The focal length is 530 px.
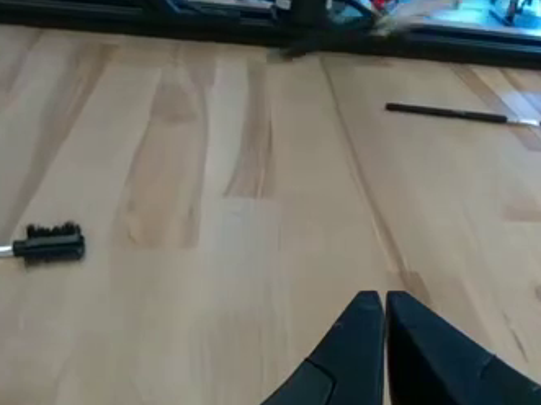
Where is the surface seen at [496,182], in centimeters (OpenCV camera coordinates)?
(15.2, -1.4, 34.4)

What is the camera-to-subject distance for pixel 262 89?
451mm

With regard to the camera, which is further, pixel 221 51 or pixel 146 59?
pixel 221 51

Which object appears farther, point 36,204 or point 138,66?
point 138,66

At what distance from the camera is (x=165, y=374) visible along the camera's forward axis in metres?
0.203

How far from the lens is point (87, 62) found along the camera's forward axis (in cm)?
46.8

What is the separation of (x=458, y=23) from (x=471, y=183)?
356 millimetres

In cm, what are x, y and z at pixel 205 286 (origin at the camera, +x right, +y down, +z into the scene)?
(-2.9, 3.8, 24.5)

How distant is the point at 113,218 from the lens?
0.285 m

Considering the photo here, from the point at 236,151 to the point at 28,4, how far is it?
0.302 meters

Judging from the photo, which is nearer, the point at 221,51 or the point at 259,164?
the point at 259,164

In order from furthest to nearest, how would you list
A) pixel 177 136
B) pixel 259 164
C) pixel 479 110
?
pixel 479 110 > pixel 177 136 > pixel 259 164

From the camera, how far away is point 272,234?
28.1cm

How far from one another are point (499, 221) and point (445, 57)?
305mm

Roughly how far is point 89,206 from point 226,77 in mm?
212

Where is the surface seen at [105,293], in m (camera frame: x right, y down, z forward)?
(-0.070, 0.039, 0.239)

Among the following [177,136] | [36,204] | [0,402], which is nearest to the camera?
[0,402]

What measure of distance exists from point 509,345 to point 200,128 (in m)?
0.248

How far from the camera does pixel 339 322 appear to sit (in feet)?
0.288

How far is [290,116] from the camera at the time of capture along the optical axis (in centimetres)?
40.8

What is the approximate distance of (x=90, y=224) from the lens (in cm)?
28.0

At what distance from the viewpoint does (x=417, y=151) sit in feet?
1.232

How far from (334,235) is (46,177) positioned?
0.163 meters
